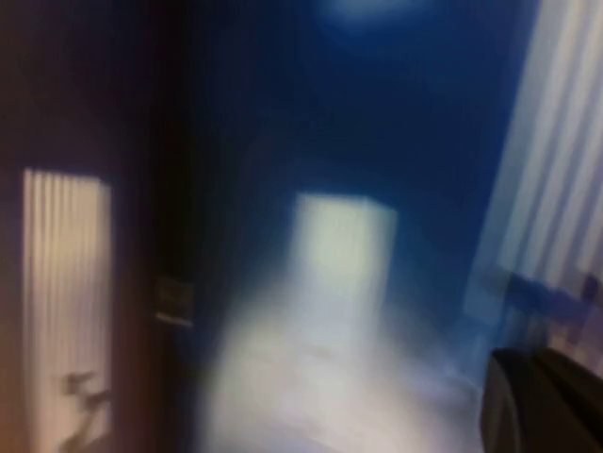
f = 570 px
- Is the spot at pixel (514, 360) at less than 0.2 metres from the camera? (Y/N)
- Y
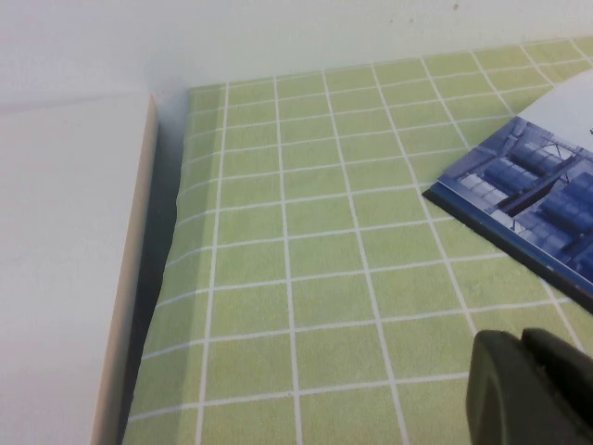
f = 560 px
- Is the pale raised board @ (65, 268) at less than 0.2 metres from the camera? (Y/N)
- N
